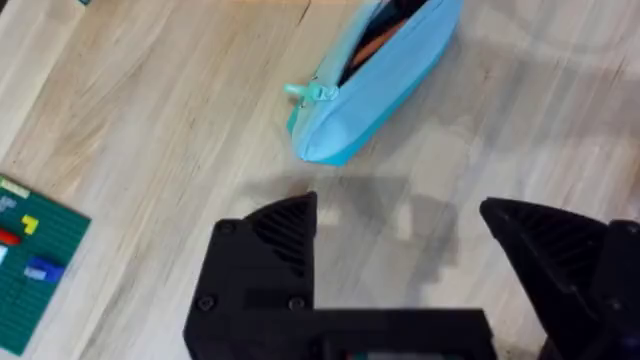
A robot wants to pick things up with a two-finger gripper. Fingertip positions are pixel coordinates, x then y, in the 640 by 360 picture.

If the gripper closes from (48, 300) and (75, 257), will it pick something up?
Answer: No

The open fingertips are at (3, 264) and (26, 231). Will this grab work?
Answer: No

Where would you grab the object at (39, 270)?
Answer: [[30, 282], [53, 250]]

